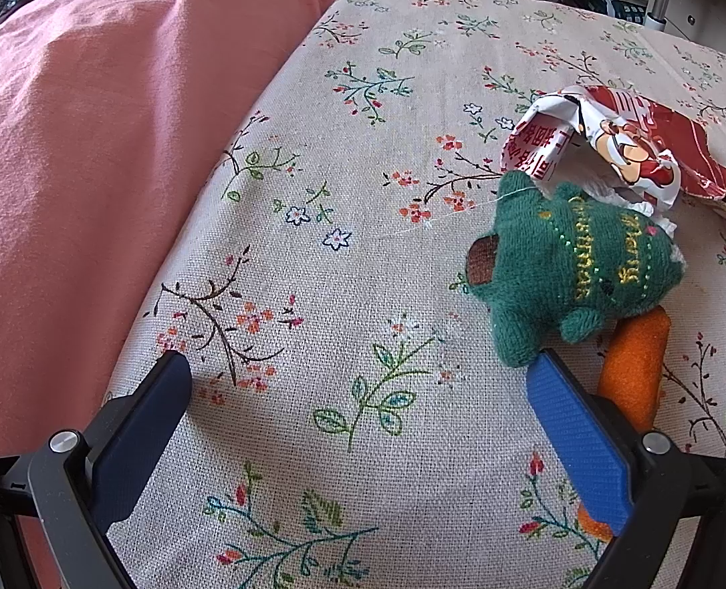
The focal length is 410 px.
Along the camera's viewing axis, the point at (407, 382) is 11 cm out.
The distance from the camera to the point at (251, 383) is 11 cm.
As the crow flies, the point at (307, 561) to the point at (251, 383) is 5 cm.
The camera is separated from the point at (333, 581) by 9 cm.
In this image, the depth of the point at (163, 525) is roughly 9 cm.
The camera is separated from the point at (78, 423) by 11 cm.
From where the picture was taken, the point at (307, 561) is about 9 cm away.
